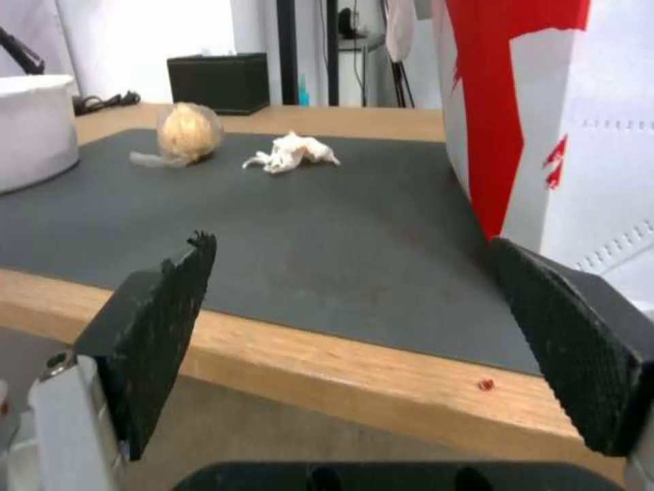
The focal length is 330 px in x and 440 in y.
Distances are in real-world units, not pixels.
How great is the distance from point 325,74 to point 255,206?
1.270 m

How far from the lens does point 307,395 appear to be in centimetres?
20.9

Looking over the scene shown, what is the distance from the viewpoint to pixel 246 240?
12.99 inches

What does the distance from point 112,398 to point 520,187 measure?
23.5 centimetres

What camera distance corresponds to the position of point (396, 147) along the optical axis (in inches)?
21.07

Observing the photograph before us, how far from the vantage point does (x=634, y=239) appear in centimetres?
20.4

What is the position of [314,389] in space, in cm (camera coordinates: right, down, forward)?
(-0.9, 6.8, 20.7)

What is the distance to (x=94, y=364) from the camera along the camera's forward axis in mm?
71

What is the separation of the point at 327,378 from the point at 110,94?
1.086m

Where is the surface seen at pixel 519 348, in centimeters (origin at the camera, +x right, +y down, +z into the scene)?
(12.4, 5.1, 21.5)

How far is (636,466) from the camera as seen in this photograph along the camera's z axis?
0.072 m

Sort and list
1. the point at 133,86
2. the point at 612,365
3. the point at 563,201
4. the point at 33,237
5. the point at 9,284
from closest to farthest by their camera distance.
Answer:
1. the point at 612,365
2. the point at 563,201
3. the point at 9,284
4. the point at 33,237
5. the point at 133,86

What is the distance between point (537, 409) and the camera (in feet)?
0.599

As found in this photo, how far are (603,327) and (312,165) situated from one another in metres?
0.424

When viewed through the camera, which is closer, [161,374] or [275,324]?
[161,374]

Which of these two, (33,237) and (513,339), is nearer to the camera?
(513,339)

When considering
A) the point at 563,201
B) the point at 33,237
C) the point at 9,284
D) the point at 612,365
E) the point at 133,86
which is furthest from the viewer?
the point at 133,86

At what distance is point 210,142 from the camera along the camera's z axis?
50.3 cm

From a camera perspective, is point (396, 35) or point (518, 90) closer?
point (518, 90)

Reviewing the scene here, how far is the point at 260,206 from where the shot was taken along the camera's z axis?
38.5 centimetres

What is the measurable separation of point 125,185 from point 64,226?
0.095 meters

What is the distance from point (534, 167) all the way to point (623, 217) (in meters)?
0.056

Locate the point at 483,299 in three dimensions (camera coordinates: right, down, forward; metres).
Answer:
(0.118, 0.031, 0.252)
